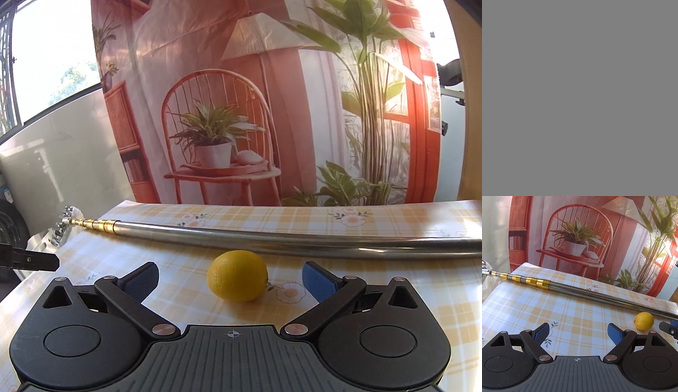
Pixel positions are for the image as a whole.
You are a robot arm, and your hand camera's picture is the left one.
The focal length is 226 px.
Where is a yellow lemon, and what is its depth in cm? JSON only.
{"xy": [237, 275], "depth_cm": 20.1}
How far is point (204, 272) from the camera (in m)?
0.277
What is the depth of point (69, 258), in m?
0.367
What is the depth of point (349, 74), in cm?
42.9
